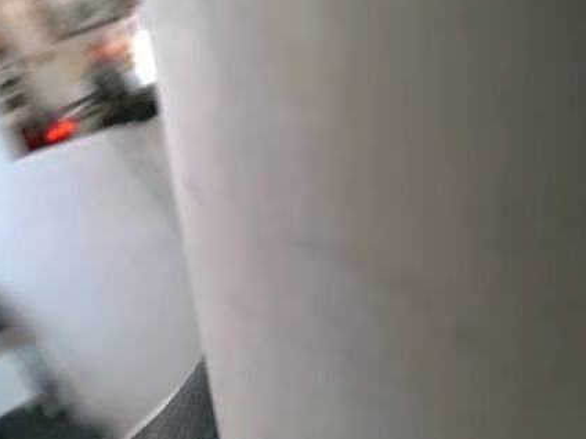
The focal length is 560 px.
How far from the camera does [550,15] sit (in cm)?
4.0

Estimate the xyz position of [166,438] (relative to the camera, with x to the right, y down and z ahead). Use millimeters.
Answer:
(-16, 27, 71)

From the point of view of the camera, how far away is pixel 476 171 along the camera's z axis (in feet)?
0.147

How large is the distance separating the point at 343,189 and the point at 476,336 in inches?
0.70

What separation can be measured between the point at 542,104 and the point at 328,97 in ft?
0.056

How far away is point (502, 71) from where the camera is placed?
4.2 cm

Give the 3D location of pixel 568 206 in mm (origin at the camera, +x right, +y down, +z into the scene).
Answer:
(23, -1, 44)

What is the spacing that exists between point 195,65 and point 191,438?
4.4 centimetres

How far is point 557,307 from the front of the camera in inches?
1.85

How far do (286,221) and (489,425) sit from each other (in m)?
0.027

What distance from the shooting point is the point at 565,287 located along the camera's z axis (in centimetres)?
4.6

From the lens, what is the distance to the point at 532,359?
0.049m

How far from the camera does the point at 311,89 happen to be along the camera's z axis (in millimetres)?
48

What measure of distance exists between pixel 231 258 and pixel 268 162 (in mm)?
12

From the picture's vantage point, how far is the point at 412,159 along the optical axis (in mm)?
46

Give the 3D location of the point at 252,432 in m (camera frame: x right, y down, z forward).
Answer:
(-0.005, 0.024, 0.063)

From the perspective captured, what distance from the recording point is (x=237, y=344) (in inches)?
2.40
